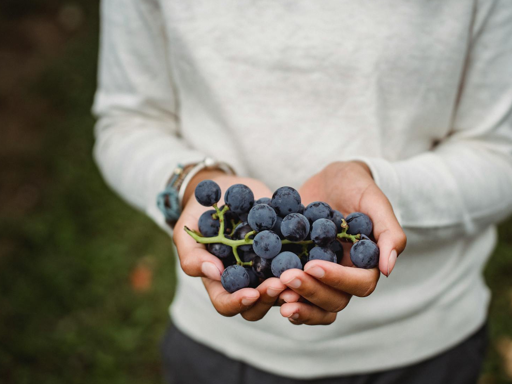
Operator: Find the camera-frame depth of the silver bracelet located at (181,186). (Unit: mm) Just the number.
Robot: 570
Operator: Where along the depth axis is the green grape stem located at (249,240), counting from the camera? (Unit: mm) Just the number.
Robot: 488
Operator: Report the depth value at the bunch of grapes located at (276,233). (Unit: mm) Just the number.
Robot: 496
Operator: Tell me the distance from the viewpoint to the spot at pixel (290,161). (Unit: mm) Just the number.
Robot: 599
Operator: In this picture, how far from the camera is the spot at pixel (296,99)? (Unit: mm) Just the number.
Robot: 584
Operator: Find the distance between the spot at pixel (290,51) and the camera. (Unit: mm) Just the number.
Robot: 567
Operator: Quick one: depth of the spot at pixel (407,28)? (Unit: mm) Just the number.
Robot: 553
